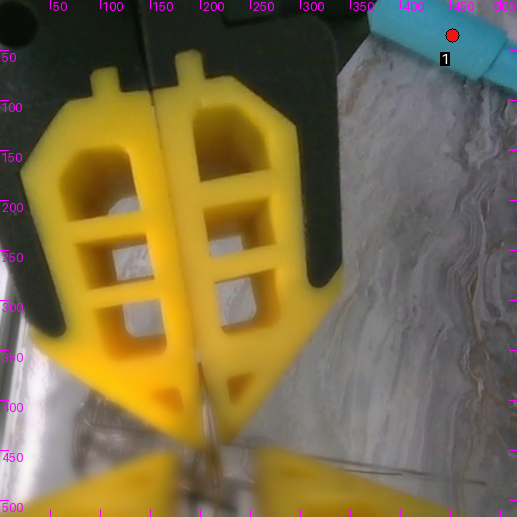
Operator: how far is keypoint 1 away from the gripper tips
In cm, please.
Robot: About 32.2 centimeters
